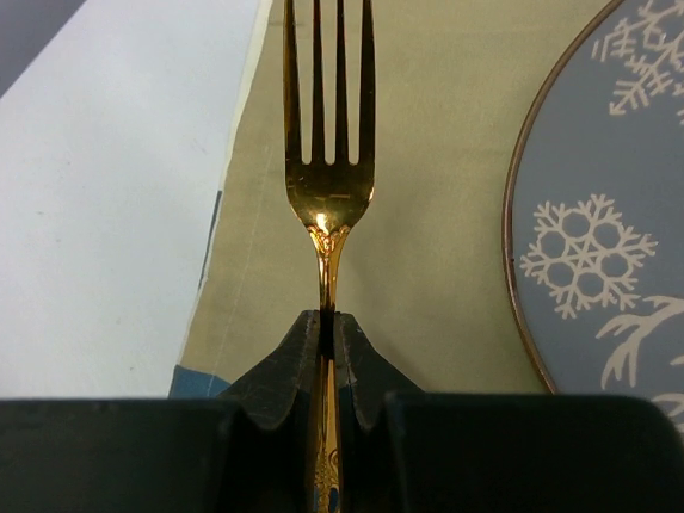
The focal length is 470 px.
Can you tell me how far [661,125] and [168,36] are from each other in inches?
9.10

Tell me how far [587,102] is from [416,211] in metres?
0.071

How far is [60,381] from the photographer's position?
0.241 meters

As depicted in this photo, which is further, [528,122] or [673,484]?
[528,122]

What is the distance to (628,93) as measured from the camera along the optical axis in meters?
0.162

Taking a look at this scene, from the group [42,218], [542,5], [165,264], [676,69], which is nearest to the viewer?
[676,69]

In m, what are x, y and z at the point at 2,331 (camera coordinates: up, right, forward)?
(-0.043, -0.193, 0.259)

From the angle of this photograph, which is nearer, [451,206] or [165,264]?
[451,206]

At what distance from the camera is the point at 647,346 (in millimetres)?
153

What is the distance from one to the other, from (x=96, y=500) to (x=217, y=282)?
18.9cm

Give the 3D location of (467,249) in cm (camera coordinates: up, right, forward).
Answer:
(0.2, 4.7, 18.0)

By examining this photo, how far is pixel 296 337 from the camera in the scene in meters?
0.117

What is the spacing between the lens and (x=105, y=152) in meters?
0.252

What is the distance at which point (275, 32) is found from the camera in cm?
22.2

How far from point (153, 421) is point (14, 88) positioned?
1.103 ft

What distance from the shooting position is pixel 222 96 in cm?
23.1

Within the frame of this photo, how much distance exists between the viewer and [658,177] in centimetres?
15.9

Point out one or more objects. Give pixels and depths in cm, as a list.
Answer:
- gold fork (328, 186): 13.9 cm
